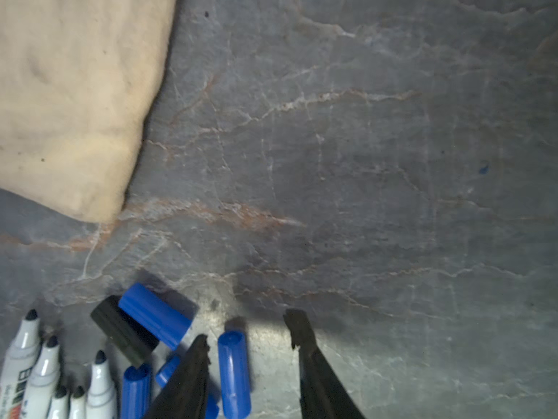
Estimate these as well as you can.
Prompt: Scanning sideways across the image, starting from which edge, right or left, would the black plastic cap located at (134, 341) turn up later?
Response: right

Prompt: To centre the black plastic cap located at (134, 341) in a zoomed-in view, which direction should the view window pan, left or right?
Response: left

